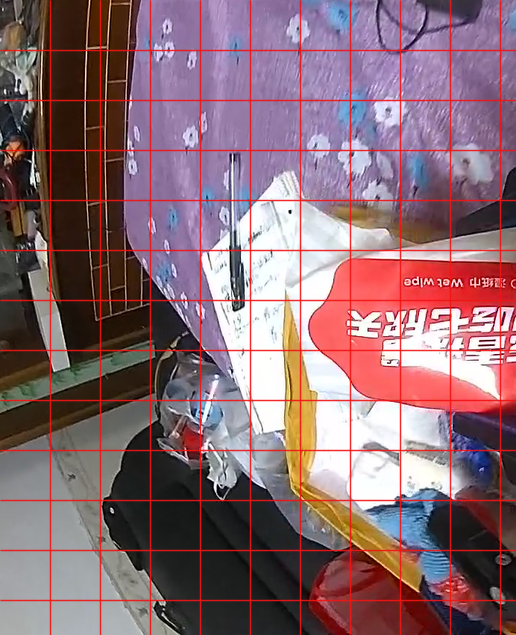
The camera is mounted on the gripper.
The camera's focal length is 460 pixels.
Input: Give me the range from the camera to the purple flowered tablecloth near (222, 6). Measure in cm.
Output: 34.9 cm
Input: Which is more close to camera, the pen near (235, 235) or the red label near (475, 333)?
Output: The red label
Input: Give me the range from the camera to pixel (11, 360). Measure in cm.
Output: 131.3 cm
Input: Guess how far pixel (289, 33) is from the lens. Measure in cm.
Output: 29.3 cm
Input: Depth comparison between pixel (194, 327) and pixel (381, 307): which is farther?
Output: Pixel (194, 327)
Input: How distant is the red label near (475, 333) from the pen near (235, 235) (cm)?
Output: 33.3 cm
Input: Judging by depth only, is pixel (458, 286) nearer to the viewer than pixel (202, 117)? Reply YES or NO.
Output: YES
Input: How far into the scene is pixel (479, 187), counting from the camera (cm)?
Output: 20.6 cm
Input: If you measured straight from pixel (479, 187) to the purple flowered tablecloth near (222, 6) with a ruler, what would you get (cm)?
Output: 30.1 cm
